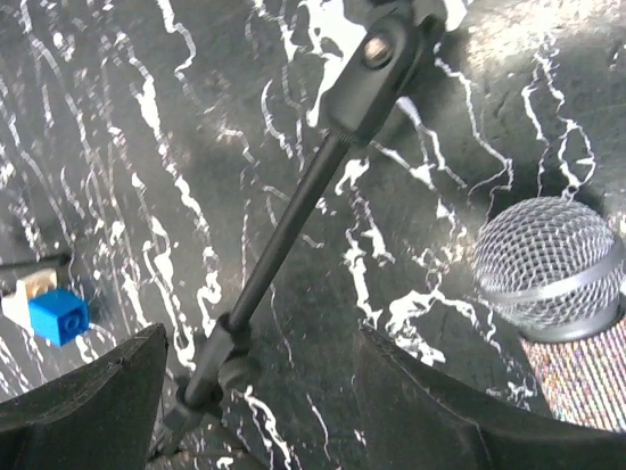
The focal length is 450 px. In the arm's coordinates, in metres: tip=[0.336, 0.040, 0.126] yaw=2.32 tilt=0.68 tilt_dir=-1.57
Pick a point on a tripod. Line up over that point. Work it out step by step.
Tripod: pixel (359, 102)
Where the gripper would land: (367, 240)
Offset right in the image ≈ 0.013 m
Offset up in the image ≈ 0.071 m
Image right, in the arm's axes = (cos(yaw), sin(yaw)) = (cos(2.32), sin(2.32)) = (-0.681, 0.732)
Image up, in the arm's axes = (-sin(yaw), cos(yaw)) = (-0.732, -0.681)
Move = offset right × image right + offset up × image up = 0.013 × (-0.681, 0.732) + 0.071 × (-0.732, -0.681) = (-0.061, -0.039) m
New position = tip + move = (0.336, 0.040) + (-0.061, -0.039) = (0.275, 0.001) m
Distance to move = √((-0.061)² + (-0.039)²) = 0.072 m
Lined up already (within 0.02 m)? 0.072 ≥ 0.02, so no
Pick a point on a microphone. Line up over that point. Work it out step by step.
Microphone: pixel (549, 256)
Where the gripper would land: (367, 240)
Offset right in the image ≈ 0.079 m
Offset up in the image ≈ 0.022 m (measured in the arm's xy plane; from this camera angle, the point appears below the landing spot)
Image right, in the arm's axes = (cos(yaw), sin(yaw)) = (cos(2.32), sin(2.32)) = (-0.681, 0.732)
Image up, in the arm's axes = (-sin(yaw), cos(yaw)) = (-0.732, -0.681)
Move = offset right × image right + offset up × image up = 0.079 × (-0.681, 0.732) + 0.022 × (-0.732, -0.681) = (-0.070, 0.043) m
New position = tip + move = (0.336, 0.040) + (-0.070, 0.043) = (0.266, 0.083) m
Distance to move = √((-0.070)² + 0.043²) = 0.082 m
Lined up already (within 0.02 m)? 0.082 ≥ 0.02, so no
